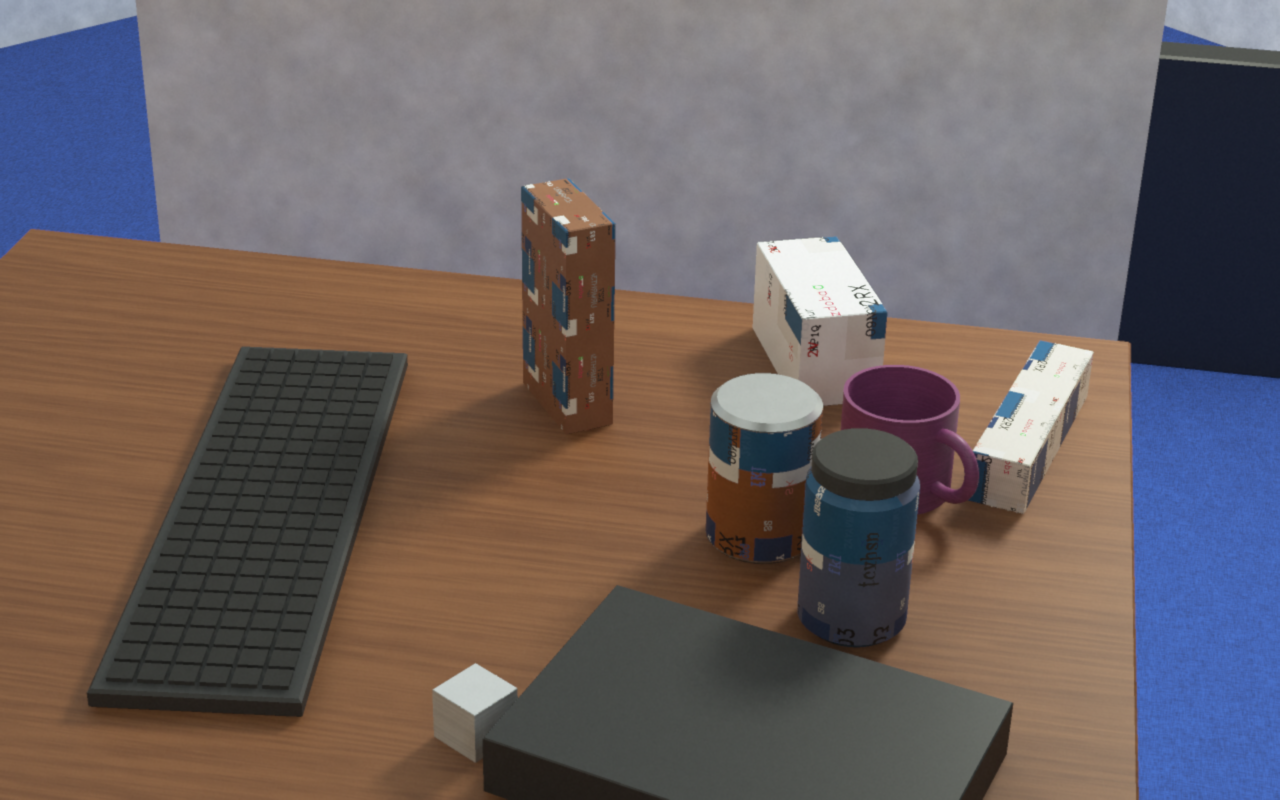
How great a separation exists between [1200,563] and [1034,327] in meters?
1.09

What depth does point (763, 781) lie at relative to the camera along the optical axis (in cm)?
118.3

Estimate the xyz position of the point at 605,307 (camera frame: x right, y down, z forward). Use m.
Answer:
(-0.025, -0.067, 1.539)

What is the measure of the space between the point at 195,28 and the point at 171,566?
0.82 m

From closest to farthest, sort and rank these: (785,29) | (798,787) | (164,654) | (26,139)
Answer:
(798,787) < (164,654) < (785,29) < (26,139)

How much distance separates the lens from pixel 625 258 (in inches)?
82.57

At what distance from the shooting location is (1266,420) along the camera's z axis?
132.58 inches

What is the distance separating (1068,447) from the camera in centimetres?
157.6

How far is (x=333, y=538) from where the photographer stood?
1.42 metres

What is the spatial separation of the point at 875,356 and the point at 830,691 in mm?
414

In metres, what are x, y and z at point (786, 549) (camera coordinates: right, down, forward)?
(0.098, 0.100, 1.431)

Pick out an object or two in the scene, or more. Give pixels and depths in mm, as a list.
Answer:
- keyboard (256, 538): 1422 mm
- box (568, 304): 1524 mm

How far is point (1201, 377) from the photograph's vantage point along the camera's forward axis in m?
3.48

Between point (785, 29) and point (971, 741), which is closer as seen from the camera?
point (971, 741)

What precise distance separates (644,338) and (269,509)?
0.38 metres

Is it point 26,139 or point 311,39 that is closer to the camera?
point 311,39

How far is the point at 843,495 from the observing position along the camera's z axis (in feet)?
4.27

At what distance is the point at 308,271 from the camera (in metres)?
1.80
